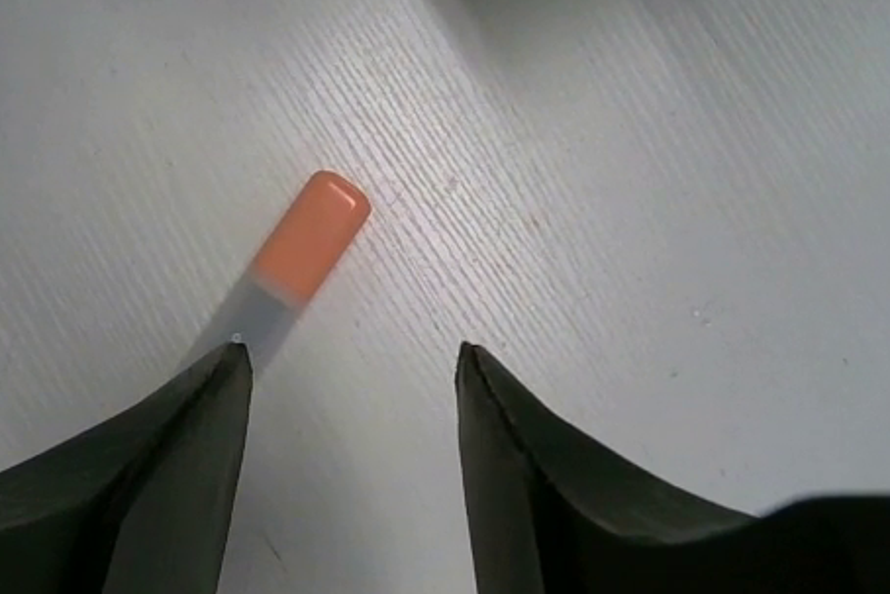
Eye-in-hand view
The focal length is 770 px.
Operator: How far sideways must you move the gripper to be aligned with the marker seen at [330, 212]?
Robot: Approximately 1.3 centimeters to the left.
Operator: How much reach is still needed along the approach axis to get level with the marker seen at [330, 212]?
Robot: Still 9.9 centimeters.
